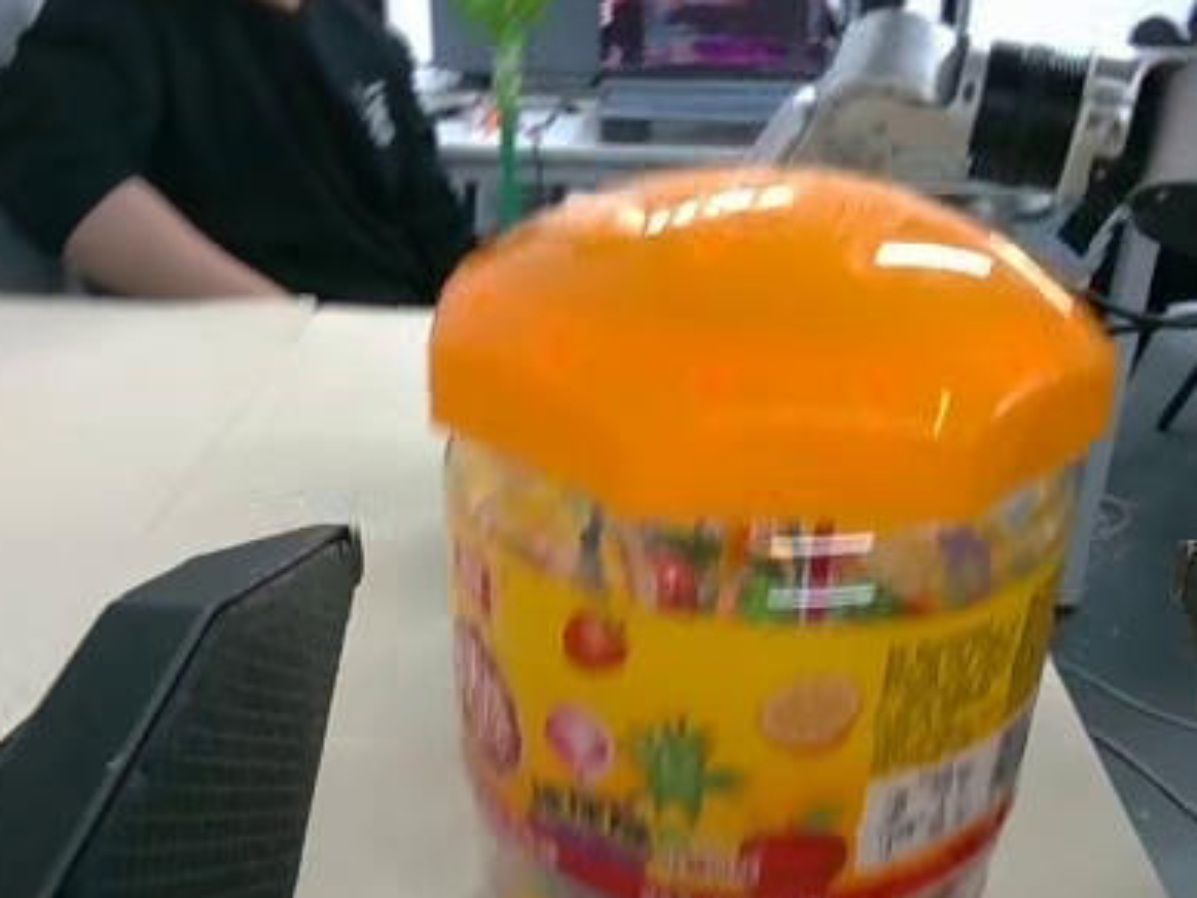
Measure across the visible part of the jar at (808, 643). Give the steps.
Physical size ≈ 12.1 cm
Edge pixels: (455, 643), (1044, 643)
Apparent size = 1044 - 455 = 589 px
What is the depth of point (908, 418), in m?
0.194
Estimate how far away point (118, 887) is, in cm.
6.1
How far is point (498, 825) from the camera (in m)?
0.268
